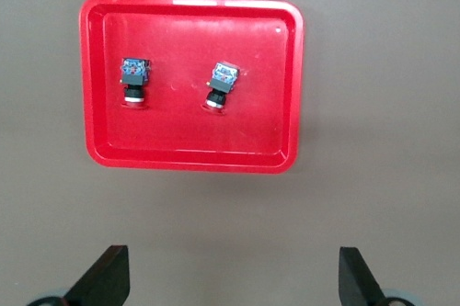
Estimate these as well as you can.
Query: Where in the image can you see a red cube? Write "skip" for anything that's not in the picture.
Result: skip
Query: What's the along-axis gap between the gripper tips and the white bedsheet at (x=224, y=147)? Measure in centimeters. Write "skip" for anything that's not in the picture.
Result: skip
